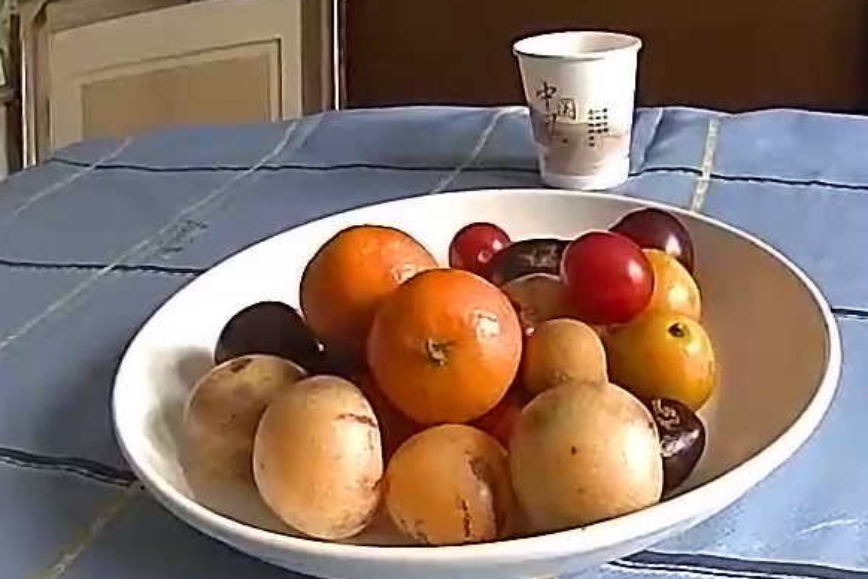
Is the white bowl near <768, 320> less or more of a hazard to an arm working on the right side of the view than to one on the left?

More.

If a robot used the orange near <445, 346>'s position as its estimate of where the white paper cup is, which way would that estimate be off in the image, left or right?

Left.

If a cloth were dragged sideways across the view toward the right, which would be the final one it met, the orange near <445, 346> or the white paper cup?

The white paper cup.

Flicking between left and right images of a stereo camera here, which would appear to jump more: the white paper cup or the orange near <445, 346>?

The orange.

Counting pixel rows from the top of the image, which of the white paper cup or the orange near <445, 346> has the lower row index?

The white paper cup.

Towing the white paper cup and the orange near <445, 346> away from the lens together, is the orange near <445, 346> the trailing one?

Yes.

